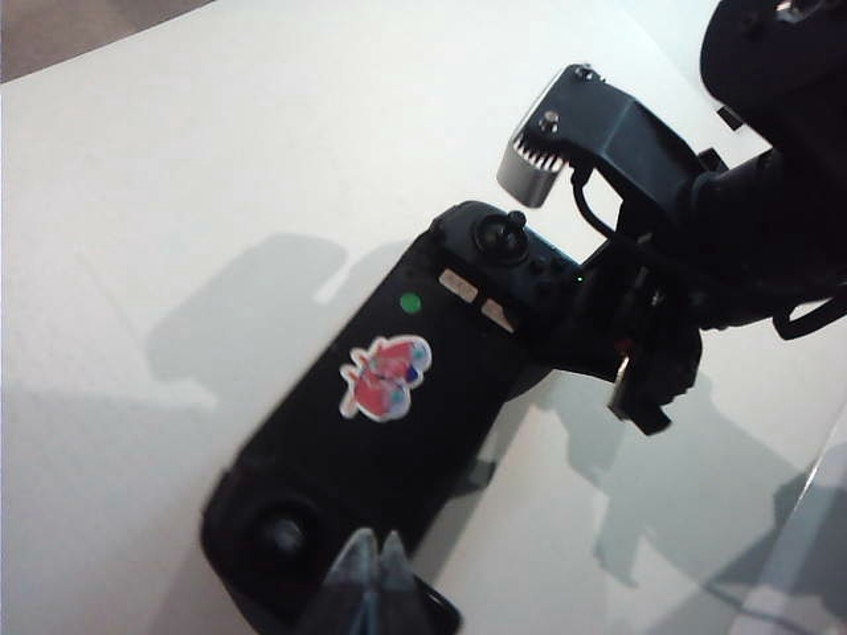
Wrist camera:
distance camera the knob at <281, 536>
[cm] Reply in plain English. About 21.6 cm.
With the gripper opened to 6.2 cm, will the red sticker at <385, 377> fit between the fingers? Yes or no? yes
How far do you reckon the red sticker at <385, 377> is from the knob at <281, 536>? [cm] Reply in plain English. It comes to 7.9 cm.
